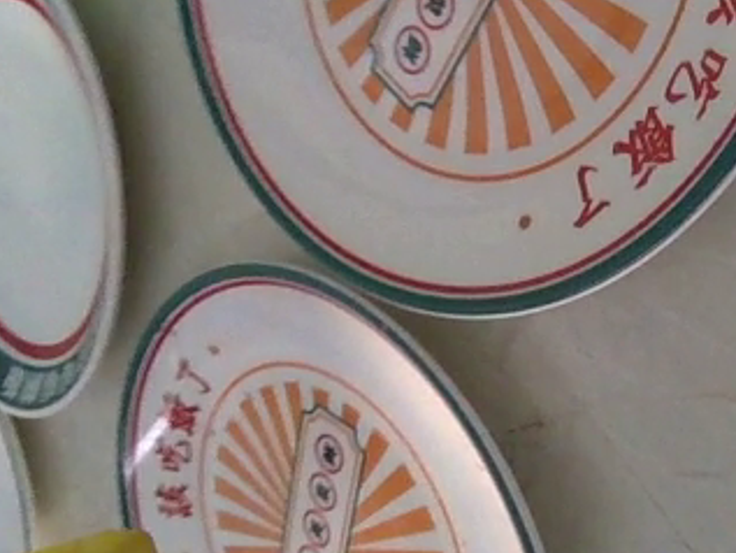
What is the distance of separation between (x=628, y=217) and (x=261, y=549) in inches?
7.05

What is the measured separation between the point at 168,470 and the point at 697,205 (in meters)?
0.217

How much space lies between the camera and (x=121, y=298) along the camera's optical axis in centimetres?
33.7

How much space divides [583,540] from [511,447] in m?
0.027

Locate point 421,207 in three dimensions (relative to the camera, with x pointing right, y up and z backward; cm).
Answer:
(1.3, 1.7, -21.9)

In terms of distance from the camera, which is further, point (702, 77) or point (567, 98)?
point (567, 98)

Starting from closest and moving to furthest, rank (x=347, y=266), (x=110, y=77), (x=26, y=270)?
(x=347, y=266)
(x=110, y=77)
(x=26, y=270)

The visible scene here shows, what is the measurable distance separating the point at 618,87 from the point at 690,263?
3.8 cm

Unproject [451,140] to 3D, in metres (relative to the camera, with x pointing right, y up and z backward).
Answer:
(0.020, 0.032, -0.211)

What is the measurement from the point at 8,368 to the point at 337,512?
0.185m

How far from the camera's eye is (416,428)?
23.2 cm

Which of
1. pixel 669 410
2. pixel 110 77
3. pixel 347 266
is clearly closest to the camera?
pixel 669 410

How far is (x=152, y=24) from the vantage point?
0.972 feet

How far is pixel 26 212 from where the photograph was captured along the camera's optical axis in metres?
0.379

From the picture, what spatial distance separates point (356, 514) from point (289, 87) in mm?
119

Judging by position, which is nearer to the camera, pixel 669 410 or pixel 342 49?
pixel 669 410

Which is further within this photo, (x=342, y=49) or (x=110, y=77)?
(x=110, y=77)

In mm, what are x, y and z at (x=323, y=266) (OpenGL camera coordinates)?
(-11, 3, -254)

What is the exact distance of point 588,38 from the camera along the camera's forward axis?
0.593 feet

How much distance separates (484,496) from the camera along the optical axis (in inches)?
8.41

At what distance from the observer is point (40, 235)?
37.4cm

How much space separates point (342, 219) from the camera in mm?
232

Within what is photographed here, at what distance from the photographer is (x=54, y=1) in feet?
0.991
